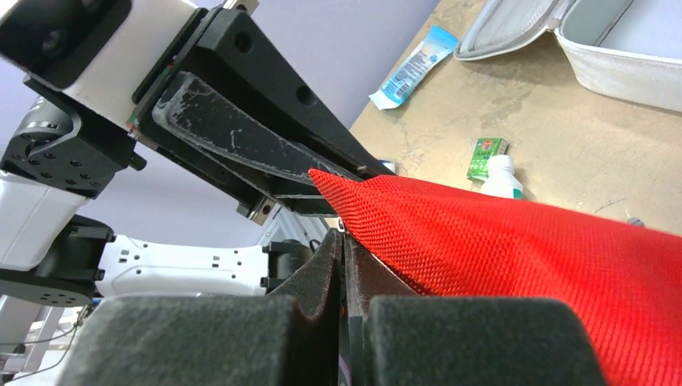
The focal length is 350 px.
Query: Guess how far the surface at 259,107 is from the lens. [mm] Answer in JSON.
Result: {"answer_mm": 151}
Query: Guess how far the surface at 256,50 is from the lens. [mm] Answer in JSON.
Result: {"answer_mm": 140}
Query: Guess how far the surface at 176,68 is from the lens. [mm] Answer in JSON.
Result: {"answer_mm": 133}
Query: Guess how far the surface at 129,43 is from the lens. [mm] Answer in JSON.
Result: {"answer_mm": 131}
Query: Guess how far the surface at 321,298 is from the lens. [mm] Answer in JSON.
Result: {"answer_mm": 75}
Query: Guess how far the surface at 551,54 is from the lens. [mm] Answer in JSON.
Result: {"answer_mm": 452}
